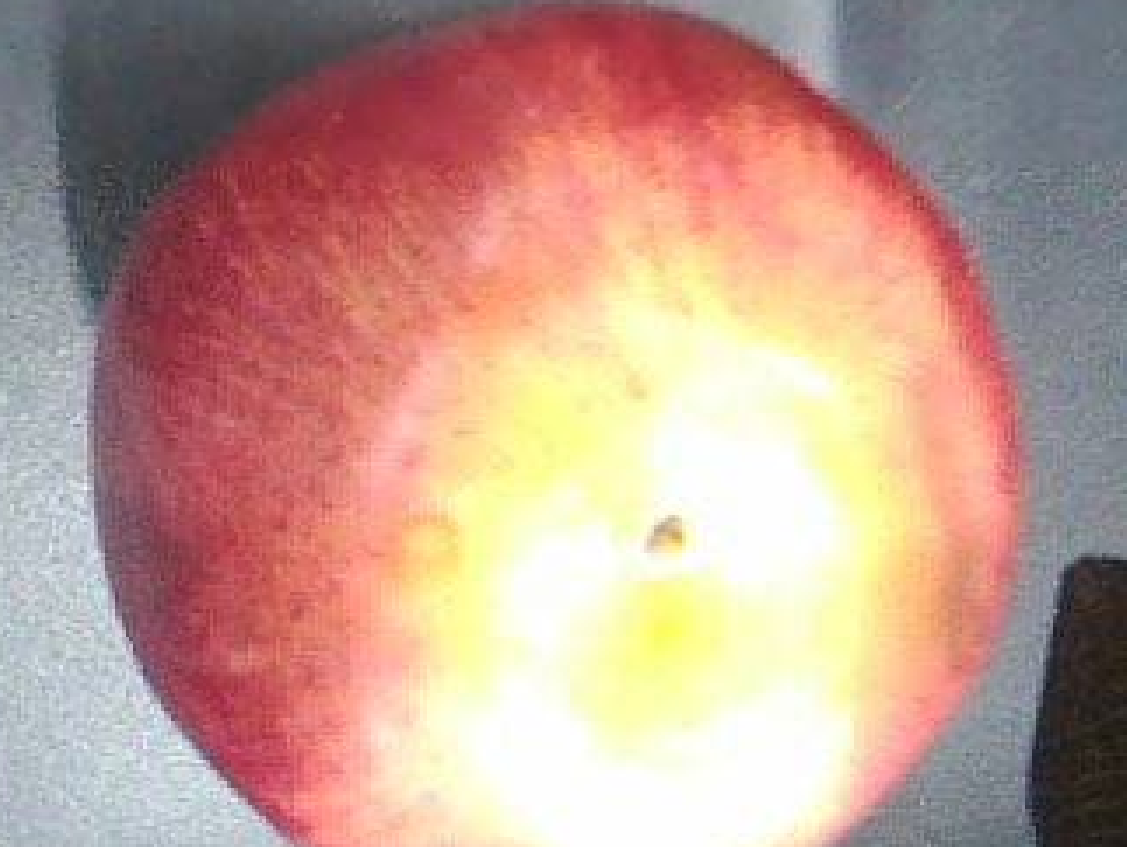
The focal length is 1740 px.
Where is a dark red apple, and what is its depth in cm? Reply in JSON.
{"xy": [558, 456], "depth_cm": 12.7}
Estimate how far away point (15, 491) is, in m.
0.19
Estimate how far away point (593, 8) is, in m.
0.15
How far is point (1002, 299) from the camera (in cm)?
20.0
